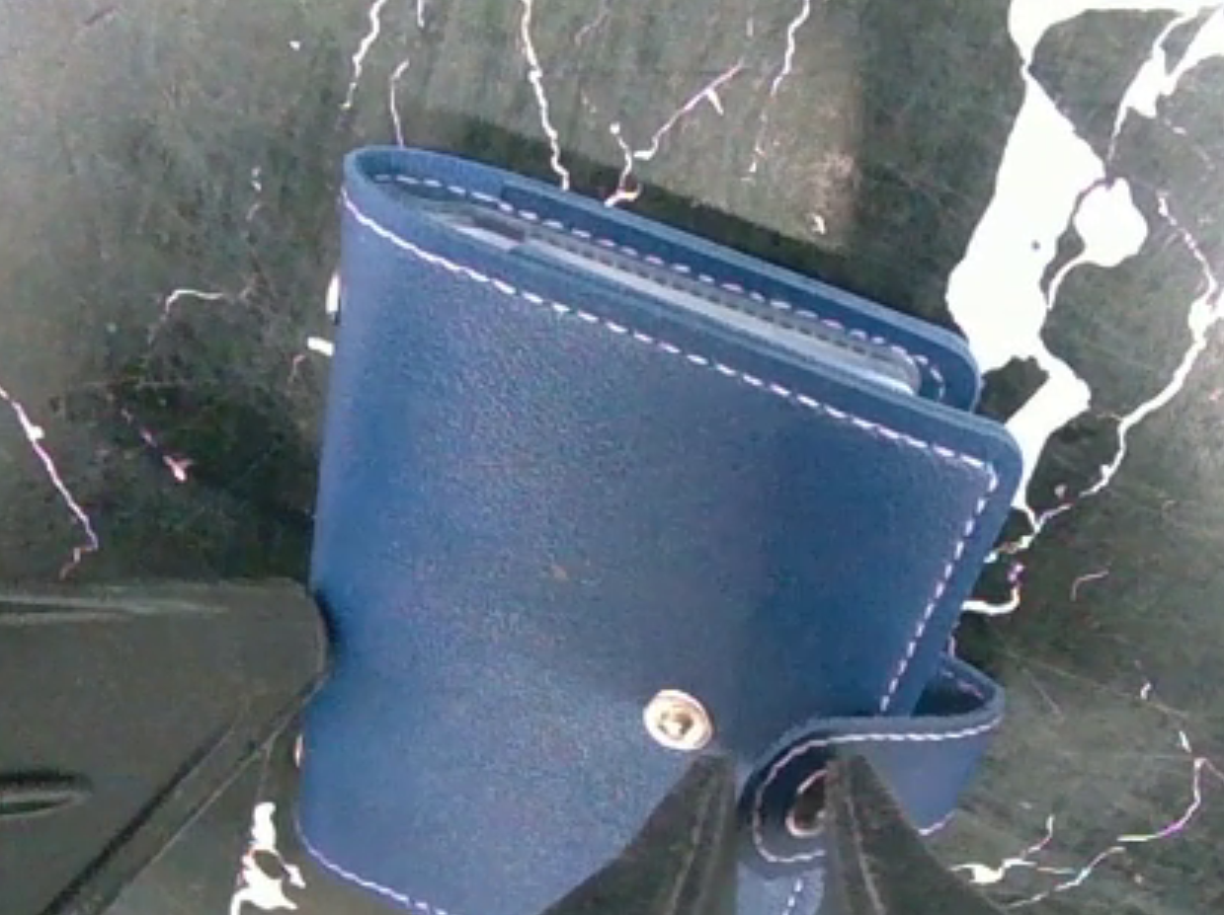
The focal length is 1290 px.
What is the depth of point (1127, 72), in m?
0.127
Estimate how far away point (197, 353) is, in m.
0.166
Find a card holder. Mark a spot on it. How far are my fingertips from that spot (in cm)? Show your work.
Where the fingertips would meet: at (725, 766), depth: about 14.9 cm
Card holder: at (674, 475), depth: about 13.9 cm
Forward = object depth - fingertip depth = 13.9 - 14.9 = -1.0 cm
Right of the fingertips: about -0.5 cm
Down from the fingertips: about -3.3 cm
Total distance = sqrt(forward^2 + right^2 + down^2) = sqrt((-1.0)^2 + (-0.5)^2 + (-3.3)^2) = 3.5 cm
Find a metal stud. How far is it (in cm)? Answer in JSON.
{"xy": [674, 718], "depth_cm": 15.7}
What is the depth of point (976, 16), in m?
0.126
